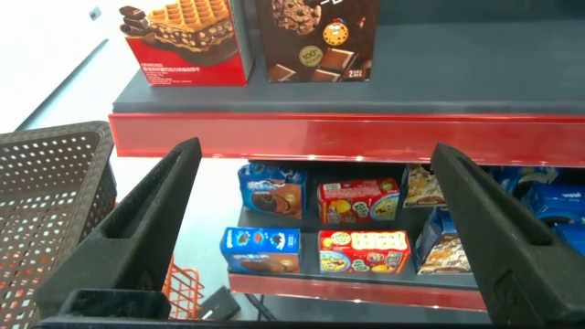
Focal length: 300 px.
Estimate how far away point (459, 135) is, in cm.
23.1
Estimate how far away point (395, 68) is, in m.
0.267
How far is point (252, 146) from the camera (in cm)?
25.9
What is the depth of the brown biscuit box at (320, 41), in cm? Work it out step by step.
Real size ~ 8.8 cm
Endpoints: (262, 41), (374, 41)
Size in pixels = 374 - 262 = 112 px
Distance from the camera = focal length * real size / size in pixels = 300 * 8.8 / 112 = 23.6 cm
